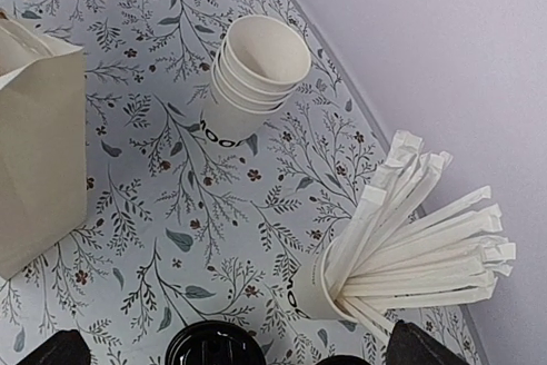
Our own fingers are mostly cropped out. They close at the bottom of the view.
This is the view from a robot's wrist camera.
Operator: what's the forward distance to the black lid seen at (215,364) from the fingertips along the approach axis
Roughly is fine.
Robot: Still 14 cm.
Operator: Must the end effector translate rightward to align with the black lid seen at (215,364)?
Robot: No.
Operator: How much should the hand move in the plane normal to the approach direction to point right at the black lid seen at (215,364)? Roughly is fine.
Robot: Move 1 cm to the left and 22 cm down.
